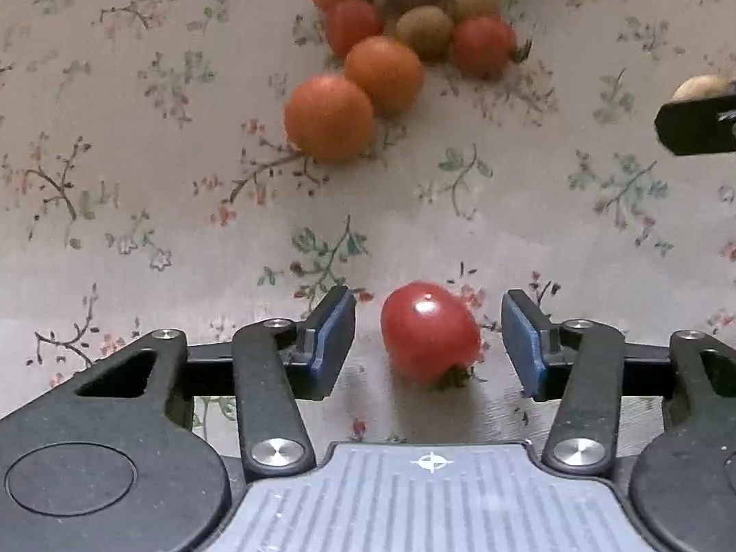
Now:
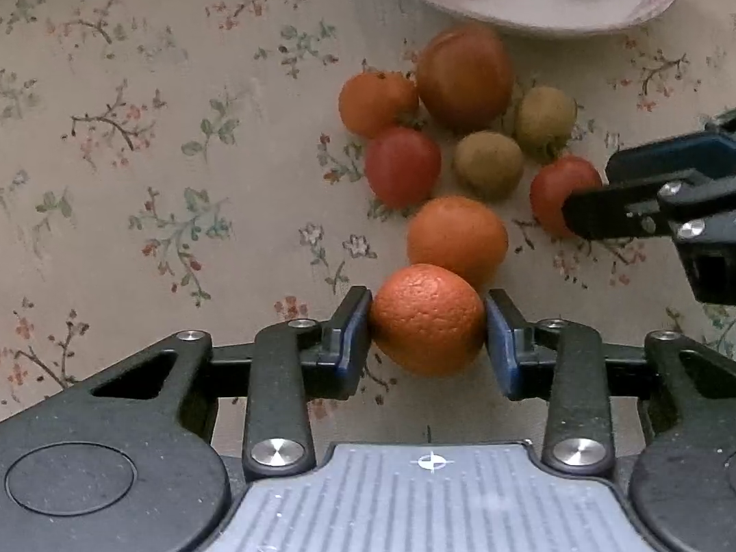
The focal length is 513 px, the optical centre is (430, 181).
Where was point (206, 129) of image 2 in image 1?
[208, 13]
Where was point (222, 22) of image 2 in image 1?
out of view
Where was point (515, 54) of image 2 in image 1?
out of view
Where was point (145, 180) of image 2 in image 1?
[155, 47]
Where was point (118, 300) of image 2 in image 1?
[119, 127]
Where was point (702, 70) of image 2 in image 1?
out of view
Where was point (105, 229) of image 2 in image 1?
[118, 80]
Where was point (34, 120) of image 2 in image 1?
[69, 14]
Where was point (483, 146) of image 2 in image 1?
[419, 13]
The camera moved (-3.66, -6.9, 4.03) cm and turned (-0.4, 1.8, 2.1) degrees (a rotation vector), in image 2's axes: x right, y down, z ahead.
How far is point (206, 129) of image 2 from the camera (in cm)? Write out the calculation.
In image 1: (208, 13)
Lens distortion: too large to triangulate
Depth by eye ≈ 21.6 cm
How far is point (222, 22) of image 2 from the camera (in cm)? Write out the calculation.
In image 1: out of view, so can't triangulate
Depth by eye ≈ 25.4 cm
